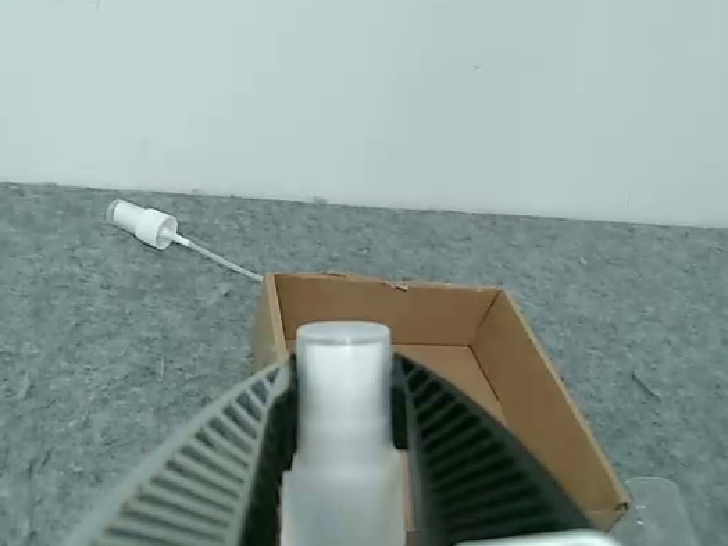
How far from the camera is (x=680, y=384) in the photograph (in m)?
0.558

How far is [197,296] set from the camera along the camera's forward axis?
1.647ft

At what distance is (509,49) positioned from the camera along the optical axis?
23.44 inches

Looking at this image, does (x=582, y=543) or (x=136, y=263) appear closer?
(x=582, y=543)

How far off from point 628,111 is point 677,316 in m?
0.224

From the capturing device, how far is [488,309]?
0.496 meters

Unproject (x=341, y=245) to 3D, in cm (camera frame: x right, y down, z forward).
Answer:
(-2.2, -2.7, 60.4)

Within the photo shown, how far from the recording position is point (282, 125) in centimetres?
59.8

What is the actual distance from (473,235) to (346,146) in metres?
0.162

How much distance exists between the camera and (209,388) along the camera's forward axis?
0.442m

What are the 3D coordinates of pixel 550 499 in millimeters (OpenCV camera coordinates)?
(26, 31, 85)

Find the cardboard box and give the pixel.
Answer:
(400, 334)

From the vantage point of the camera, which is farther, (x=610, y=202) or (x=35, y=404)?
(x=610, y=202)

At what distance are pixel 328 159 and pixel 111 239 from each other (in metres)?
0.220

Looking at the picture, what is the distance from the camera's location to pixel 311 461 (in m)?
0.127

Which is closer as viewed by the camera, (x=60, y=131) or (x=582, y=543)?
(x=582, y=543)

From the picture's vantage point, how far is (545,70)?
2.028 feet

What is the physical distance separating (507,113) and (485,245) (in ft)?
0.451
